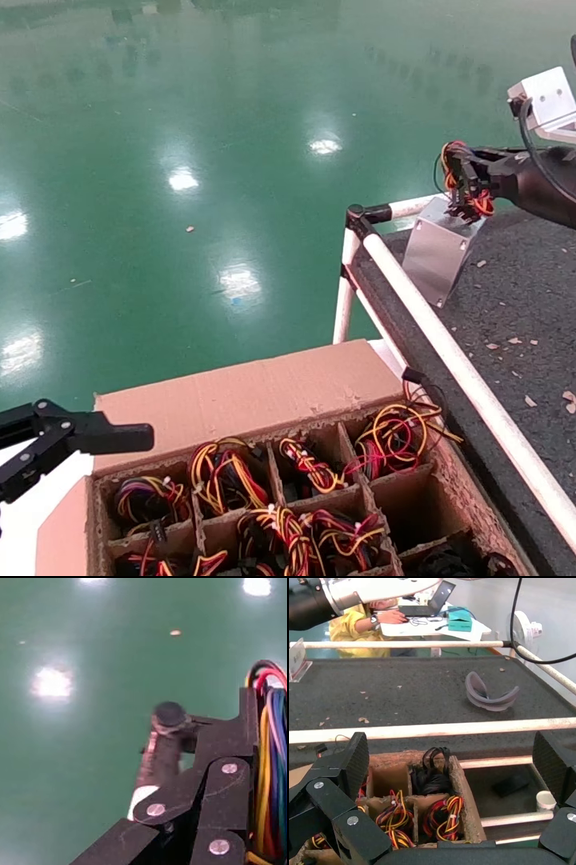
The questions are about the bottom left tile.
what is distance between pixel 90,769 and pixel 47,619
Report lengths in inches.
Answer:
28.4in
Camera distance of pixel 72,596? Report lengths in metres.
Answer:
2.060m
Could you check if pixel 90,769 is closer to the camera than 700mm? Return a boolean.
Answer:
false
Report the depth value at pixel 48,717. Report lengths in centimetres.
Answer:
163.4cm
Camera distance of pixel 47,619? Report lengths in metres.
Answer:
1.956m
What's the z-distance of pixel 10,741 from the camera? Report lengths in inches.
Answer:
61.6in
